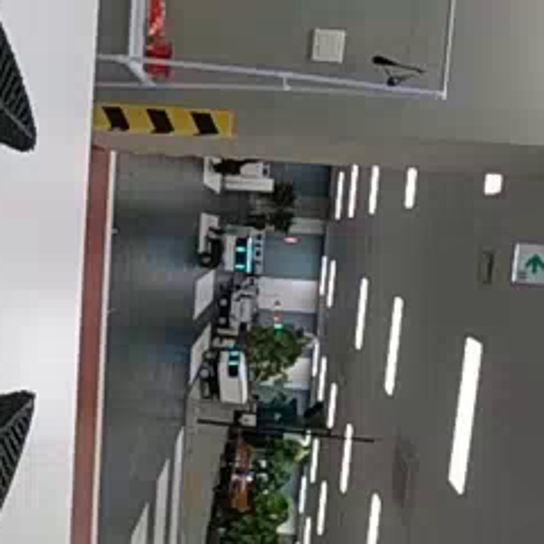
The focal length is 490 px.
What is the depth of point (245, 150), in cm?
245.5
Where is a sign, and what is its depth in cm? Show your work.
Position in the image: (533, 257)
Opposite edges: (534, 283), (537, 245)
Span in pixels = √((537 - 534)² + (283 - 245)²) = 38 px
Actual span ≈ 22.2 cm
Depth = focal length × actual span / span in pixels = 490 × 22.2 / 38 = 286.3 cm
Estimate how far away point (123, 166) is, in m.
3.278
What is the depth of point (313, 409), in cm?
678.0
